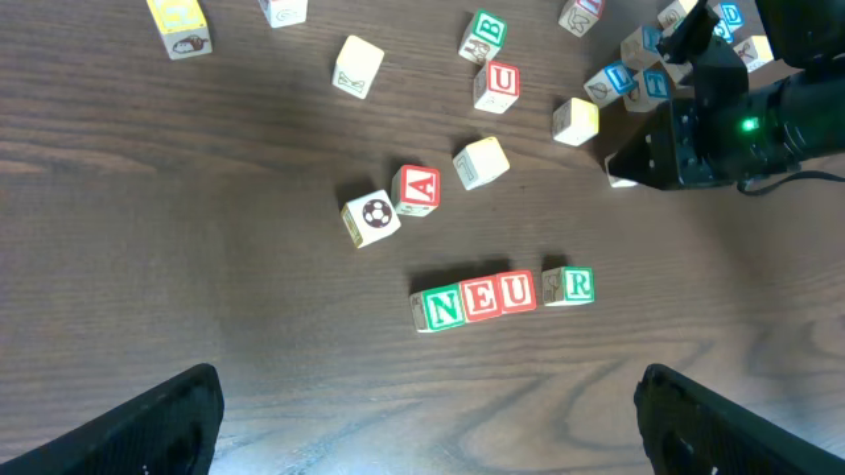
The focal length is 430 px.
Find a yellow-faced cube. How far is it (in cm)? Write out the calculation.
Location: (576, 116)
Endpoints: (575, 98), (575, 145)
Size in pixels = 145 − 98 = 47 px
True size ≈ 4.3 cm
Distance from the camera = focal length × true size ÷ size in pixels = 430 × 4.3 ÷ 47 = 39.3 cm
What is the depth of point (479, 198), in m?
0.369
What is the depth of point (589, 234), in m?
0.399
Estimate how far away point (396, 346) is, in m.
0.318
